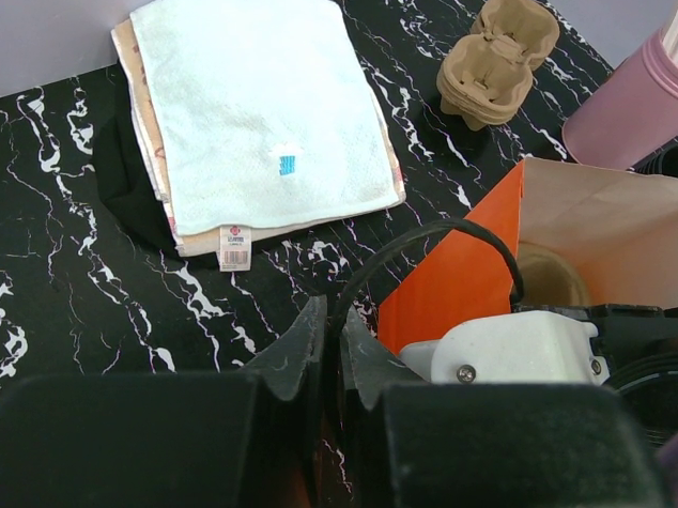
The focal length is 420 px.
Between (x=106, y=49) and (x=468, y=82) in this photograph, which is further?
(x=468, y=82)

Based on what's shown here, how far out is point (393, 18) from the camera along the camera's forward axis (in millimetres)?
602

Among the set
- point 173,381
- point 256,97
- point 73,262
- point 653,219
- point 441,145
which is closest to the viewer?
point 173,381

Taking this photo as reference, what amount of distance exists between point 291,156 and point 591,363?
370 millimetres

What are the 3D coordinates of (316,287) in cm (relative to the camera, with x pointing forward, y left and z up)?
(42.9, 2.3, -3.4)

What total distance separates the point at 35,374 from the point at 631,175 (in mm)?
459

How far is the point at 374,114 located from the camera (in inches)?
18.39

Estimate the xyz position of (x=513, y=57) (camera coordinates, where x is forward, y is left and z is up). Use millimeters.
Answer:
(518, -219, 246)

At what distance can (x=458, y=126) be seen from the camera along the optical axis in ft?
1.79

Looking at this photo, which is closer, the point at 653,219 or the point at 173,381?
the point at 173,381

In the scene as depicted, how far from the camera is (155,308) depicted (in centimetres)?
39.2

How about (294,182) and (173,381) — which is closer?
(173,381)

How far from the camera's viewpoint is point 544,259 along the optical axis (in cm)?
27.7

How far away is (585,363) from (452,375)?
3.9 cm

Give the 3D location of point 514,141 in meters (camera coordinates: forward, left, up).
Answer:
(0.554, -0.235, 0.150)

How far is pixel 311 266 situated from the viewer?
0.44 meters

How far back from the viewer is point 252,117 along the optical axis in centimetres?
43.9

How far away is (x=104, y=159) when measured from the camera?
0.41 meters

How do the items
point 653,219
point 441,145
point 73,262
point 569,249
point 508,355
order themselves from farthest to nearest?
point 441,145, point 73,262, point 569,249, point 653,219, point 508,355

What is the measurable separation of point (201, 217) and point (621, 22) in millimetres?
717

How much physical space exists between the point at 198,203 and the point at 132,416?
0.39m

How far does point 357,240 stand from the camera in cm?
45.7

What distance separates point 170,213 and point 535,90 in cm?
52.8
